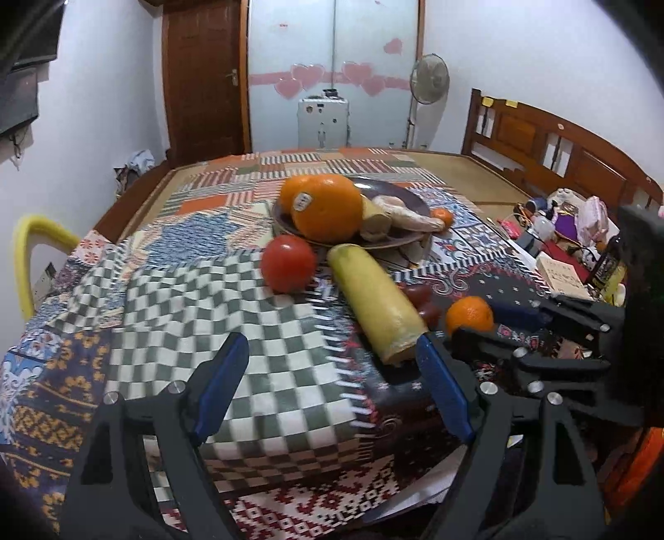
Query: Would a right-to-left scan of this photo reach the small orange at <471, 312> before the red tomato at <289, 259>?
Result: Yes
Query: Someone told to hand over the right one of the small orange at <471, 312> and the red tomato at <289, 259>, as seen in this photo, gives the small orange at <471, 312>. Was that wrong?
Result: No
